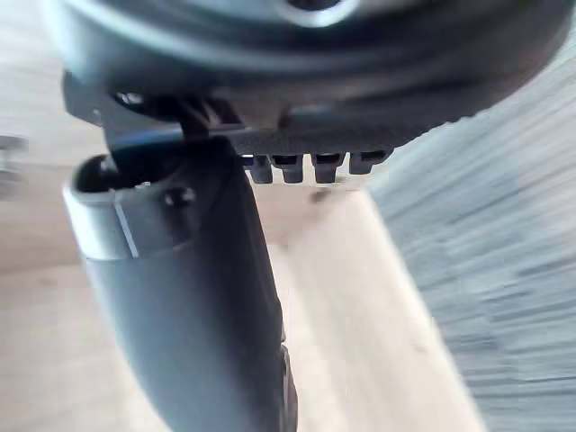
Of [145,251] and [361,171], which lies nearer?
[145,251]

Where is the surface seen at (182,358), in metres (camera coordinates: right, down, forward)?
(-0.027, 0.033, 0.064)

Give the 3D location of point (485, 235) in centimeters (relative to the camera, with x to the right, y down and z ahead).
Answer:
(40.0, 3.3, 56.7)

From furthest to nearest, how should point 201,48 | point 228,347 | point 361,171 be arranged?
point 361,171, point 228,347, point 201,48

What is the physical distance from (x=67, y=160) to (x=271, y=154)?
1.103 ft

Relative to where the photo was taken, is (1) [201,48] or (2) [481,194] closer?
(1) [201,48]

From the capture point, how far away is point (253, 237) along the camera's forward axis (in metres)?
0.072

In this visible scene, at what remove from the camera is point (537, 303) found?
508 millimetres

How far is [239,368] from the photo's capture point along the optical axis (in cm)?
7.0

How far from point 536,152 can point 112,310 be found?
0.677 m

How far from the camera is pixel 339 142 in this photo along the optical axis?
0.256 ft

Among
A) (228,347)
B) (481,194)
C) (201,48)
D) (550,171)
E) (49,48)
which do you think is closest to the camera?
(201,48)

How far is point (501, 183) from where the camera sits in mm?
544

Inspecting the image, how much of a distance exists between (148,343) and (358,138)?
0.073 meters

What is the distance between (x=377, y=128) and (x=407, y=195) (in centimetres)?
66.9

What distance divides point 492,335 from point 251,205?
0.694 m

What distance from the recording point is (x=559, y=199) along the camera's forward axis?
481 millimetres

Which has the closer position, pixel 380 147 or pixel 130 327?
pixel 130 327

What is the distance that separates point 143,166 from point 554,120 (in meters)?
0.677

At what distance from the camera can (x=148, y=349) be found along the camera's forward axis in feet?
0.204

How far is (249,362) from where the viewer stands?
2.82 inches

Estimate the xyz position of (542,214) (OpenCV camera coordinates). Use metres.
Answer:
(0.460, -0.009, 0.500)

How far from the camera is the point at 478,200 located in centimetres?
57.5
